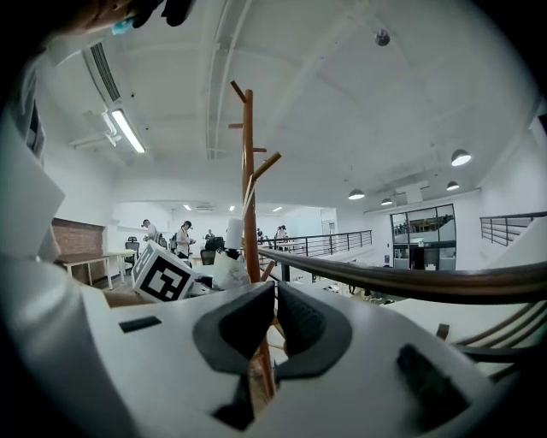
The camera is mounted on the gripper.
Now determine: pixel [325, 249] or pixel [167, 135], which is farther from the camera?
pixel [325, 249]
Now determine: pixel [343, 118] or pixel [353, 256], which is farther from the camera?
pixel [353, 256]
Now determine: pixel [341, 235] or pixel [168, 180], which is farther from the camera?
pixel [341, 235]
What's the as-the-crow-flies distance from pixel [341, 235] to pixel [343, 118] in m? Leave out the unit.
4.73
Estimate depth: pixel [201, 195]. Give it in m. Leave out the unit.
3.86
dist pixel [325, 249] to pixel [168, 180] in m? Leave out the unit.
6.34
